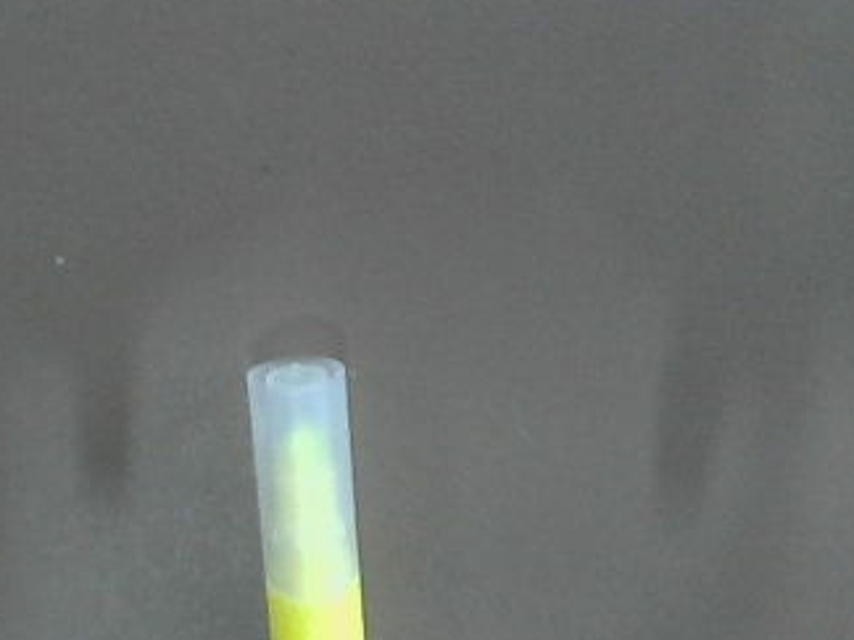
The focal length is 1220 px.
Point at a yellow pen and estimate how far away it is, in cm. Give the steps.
Location: (301, 438)
Edges: (271, 617), (360, 610)
Apparent size = √((360 - 271)² + (617 - 610)²) = 89 px
Real size ≈ 1.5 cm
Distance = focal length × real size / apparent size = 1220 × 1.5 / 89 = 20.6 cm
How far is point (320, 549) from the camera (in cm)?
19.5
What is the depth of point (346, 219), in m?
0.193
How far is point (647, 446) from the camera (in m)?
0.199
